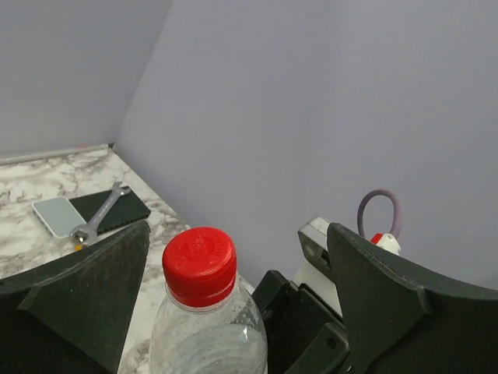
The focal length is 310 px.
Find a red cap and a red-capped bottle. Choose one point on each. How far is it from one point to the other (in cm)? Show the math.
Red cap: pixel (199, 257), depth ≈ 12.6 cm
Red-capped bottle: pixel (208, 331), depth ≈ 14.2 cm
Difference across the image ≈ 3.8 cm
Depth difference = 14.2 - 12.6 = 1.6 cm
Distance = sqrt(difference across the image^2 + depth difference^2) = sqrt(3.8^2 + 1.6^2) = 4.1 cm
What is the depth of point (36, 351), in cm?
7.1
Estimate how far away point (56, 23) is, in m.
0.569
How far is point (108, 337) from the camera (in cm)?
10.6
